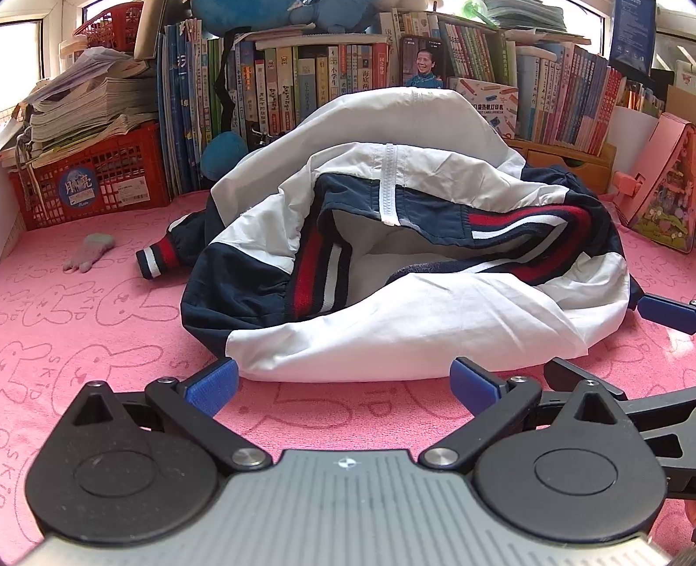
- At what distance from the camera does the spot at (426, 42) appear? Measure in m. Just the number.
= 0.414
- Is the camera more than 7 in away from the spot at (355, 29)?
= Yes
